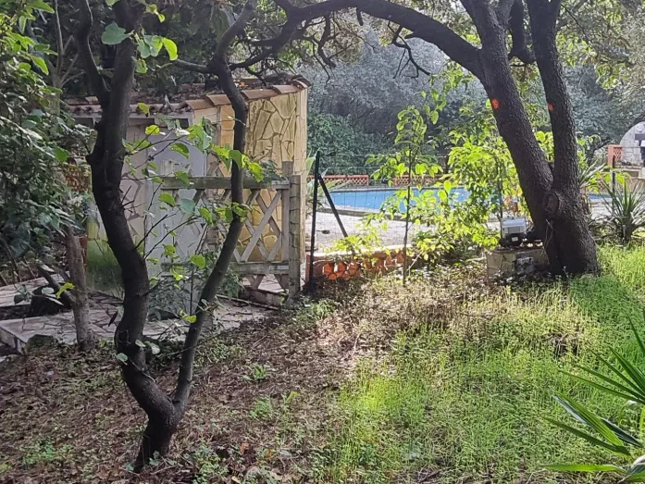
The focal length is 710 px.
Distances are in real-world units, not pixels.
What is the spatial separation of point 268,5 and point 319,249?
2.92 metres

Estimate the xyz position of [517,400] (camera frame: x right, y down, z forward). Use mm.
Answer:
(982, 765, 3539)

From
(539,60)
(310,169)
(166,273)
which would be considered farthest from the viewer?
(310,169)

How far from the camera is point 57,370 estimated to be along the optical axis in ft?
15.3

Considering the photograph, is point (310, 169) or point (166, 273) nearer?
point (166, 273)

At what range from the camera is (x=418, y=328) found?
4935mm

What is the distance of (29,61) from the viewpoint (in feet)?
9.16

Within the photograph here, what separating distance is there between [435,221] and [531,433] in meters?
3.71

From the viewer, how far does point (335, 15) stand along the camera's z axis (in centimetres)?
739

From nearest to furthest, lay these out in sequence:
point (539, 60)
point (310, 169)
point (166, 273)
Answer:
point (166, 273) < point (539, 60) < point (310, 169)

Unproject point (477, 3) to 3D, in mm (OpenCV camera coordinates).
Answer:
(1422, -2179, 6200)

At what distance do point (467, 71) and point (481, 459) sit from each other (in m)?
5.06

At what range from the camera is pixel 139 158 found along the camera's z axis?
265 inches

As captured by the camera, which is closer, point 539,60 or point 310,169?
point 539,60

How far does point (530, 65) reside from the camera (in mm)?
7280

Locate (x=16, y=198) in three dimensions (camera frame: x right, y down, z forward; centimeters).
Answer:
(-136, -22, 334)

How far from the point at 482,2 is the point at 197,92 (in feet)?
10.00

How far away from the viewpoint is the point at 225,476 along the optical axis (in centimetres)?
311

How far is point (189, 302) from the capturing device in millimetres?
4808

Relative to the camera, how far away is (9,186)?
10.9 feet

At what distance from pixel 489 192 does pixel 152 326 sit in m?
3.47

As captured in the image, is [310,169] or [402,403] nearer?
[402,403]

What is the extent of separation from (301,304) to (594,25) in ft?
16.4
